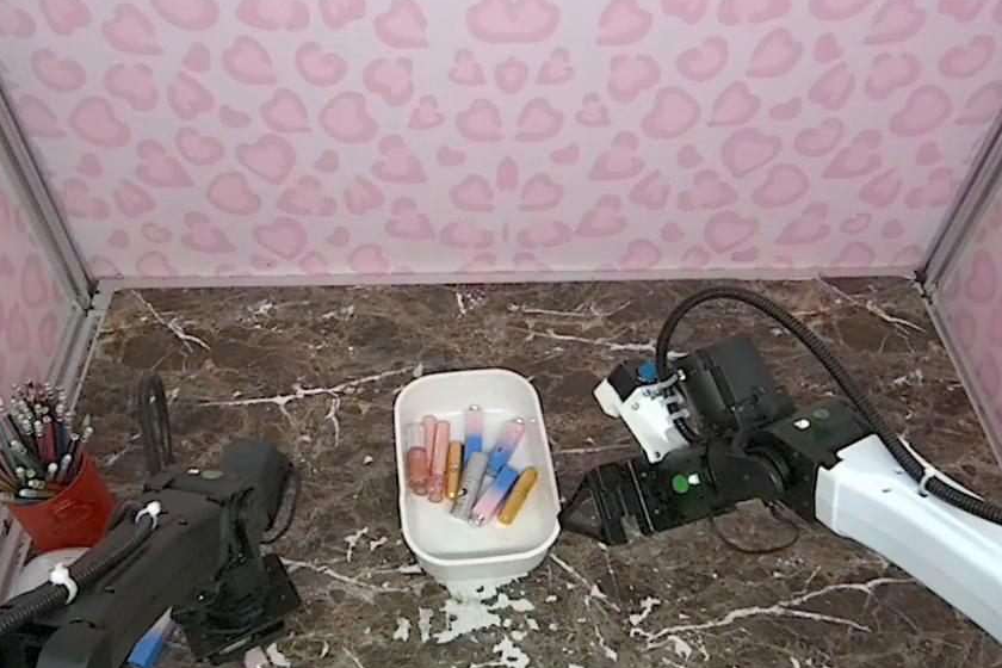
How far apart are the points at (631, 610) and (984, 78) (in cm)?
74.4
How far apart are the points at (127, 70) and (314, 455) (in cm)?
49.6
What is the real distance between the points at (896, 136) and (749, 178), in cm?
17.9
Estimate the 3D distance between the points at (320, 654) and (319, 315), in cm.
47.3
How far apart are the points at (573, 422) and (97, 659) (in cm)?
71.7
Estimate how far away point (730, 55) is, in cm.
103.1
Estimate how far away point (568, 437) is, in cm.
107.3
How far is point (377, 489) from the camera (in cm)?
103.0
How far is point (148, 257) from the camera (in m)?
1.25
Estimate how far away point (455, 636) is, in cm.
91.6
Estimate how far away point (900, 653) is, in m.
0.90
